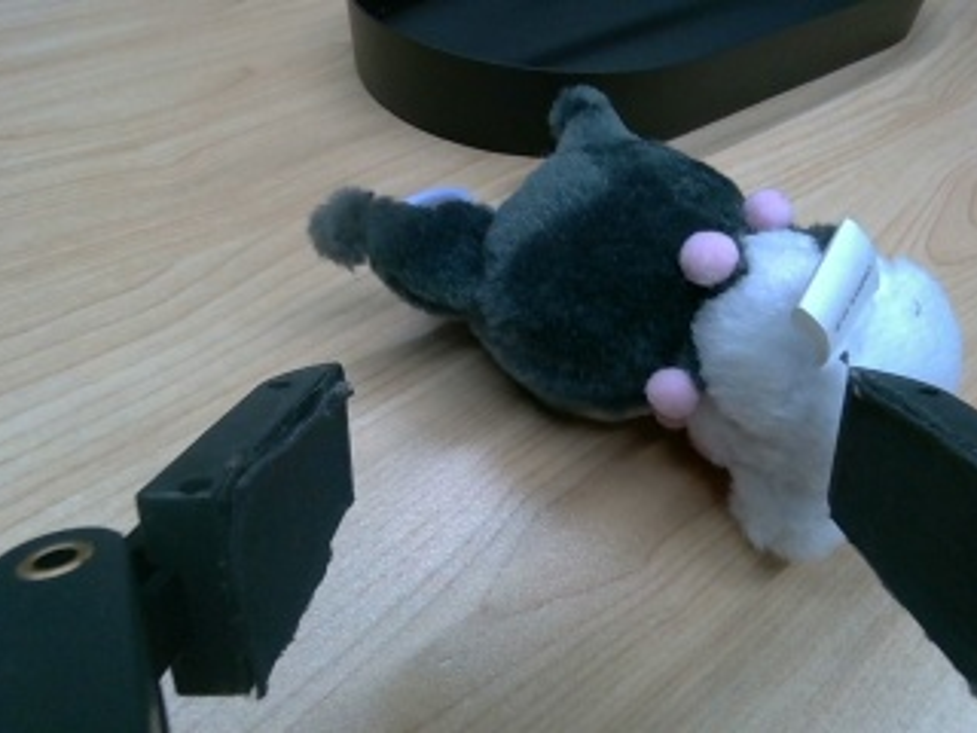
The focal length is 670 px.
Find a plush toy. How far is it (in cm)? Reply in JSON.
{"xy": [633, 288], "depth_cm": 12.8}
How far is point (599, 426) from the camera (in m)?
0.156
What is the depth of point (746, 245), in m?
0.127
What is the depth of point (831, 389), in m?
0.110
